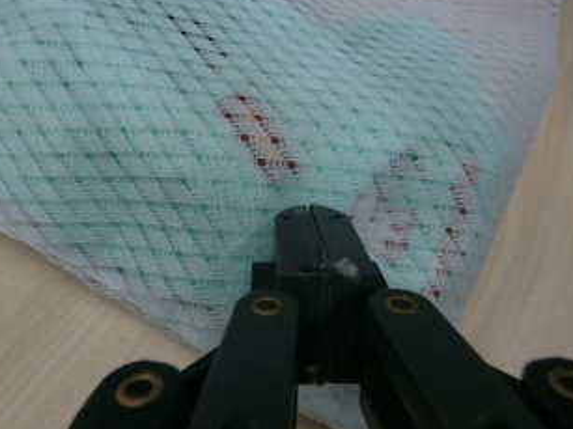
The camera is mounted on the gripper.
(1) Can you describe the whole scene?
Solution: A black gripper reaches in from the bottom of the photo, with its jaws close together over a piece of pale mint and white mesh fabric. The fabric has reddish-brown and dark patches showing on it, and it lies on a light wood-look surface.
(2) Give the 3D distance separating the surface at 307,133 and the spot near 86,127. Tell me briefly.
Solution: Around 6.9 cm, point to point.
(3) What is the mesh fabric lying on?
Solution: A pale wood-look surface
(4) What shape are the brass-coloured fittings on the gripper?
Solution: Round rings
